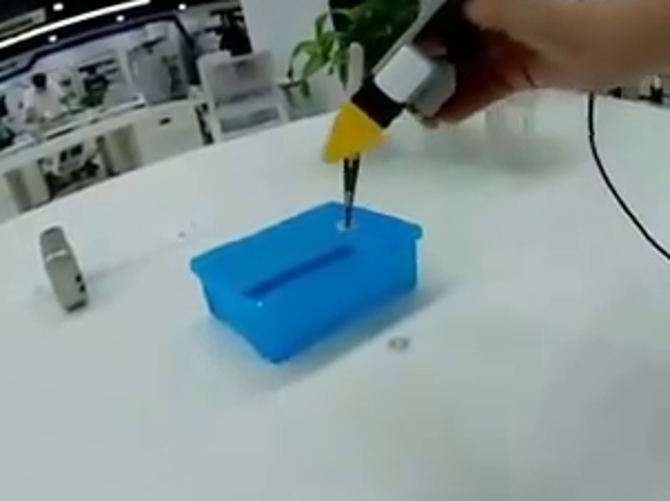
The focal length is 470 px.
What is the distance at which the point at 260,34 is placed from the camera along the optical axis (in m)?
3.501

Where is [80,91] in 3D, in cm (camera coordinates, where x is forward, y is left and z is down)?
(465.0, 279.9, -196.5)

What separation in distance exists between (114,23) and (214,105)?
10.677ft

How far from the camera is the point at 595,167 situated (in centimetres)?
67.4

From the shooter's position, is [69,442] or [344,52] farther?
[344,52]

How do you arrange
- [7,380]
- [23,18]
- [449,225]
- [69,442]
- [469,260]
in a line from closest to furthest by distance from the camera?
[69,442], [7,380], [469,260], [449,225], [23,18]

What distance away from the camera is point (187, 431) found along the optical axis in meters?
0.270

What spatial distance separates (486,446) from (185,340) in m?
0.250

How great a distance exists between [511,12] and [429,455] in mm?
242

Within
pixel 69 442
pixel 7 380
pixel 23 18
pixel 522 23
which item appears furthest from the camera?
pixel 23 18

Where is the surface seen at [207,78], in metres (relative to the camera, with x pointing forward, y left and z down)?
(2.702, 0.731, -1.089)

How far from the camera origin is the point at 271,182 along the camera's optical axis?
737mm

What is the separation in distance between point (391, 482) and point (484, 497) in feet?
0.169

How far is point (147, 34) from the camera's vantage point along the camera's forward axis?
194.35 inches

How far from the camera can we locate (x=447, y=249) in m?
0.461

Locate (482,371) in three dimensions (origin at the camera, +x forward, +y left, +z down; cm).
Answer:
(29.8, -10.2, 7.6)

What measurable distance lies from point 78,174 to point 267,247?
4297mm

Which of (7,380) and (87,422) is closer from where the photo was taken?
(87,422)

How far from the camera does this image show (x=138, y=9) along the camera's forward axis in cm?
476.1

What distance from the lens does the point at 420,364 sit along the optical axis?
311mm

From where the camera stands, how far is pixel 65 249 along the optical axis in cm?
42.3

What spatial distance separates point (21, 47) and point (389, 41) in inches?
215.70
